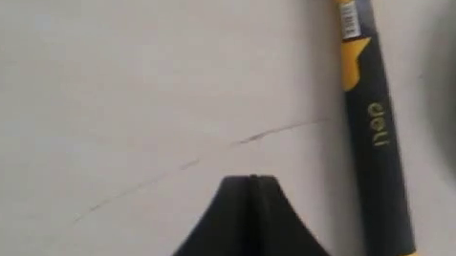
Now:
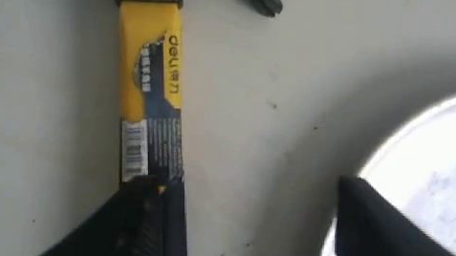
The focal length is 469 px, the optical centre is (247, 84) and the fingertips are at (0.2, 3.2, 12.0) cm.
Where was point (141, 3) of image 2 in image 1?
out of view
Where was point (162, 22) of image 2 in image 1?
out of view
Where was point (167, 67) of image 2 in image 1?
out of view
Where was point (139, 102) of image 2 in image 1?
out of view
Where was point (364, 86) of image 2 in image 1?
out of view
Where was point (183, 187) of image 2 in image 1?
[378, 39]
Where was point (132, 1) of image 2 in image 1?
out of view
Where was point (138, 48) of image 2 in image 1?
out of view
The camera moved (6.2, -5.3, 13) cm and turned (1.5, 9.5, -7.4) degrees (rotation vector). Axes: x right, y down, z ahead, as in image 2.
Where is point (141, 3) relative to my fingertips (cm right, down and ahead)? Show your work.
In image 1: out of view, so can't triangulate
Estimated depth ≈ 18.3 cm
Right of the camera = (x − centre x) × depth / focal length = (141 − 247) × 18.3 / 469 = -4.1 cm
Down from the camera = (y − centre y) × depth / focal length = (3 − 84) × 18.3 / 469 = -3.2 cm
From the fingertips = (right, down, depth) − fingertips = (-4.1, -3.2, 18.3) − (0.2, 3.2, 12.0) = (-4.3, -6.4, 6.3) cm
Is that point where the fingertips would close? no
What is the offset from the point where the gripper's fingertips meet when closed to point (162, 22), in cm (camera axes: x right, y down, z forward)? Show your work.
In image 1: out of view, so can't triangulate
Estimated depth ≈ 18.4 cm
Right of the camera = (x − centre x) × depth / focal length = (162 − 247) × 18.4 / 469 = -3.3 cm
Down from the camera = (y − centre y) × depth / focal length = (22 − 84) × 18.4 / 469 = -2.4 cm
From the fingertips = (right, down, depth) − fingertips = (-3.3, -2.4, 18.4) − (0.2, 3.2, 12.0) = (-3.5, -5.6, 6.4) cm
Is that point where the fingertips would close? no
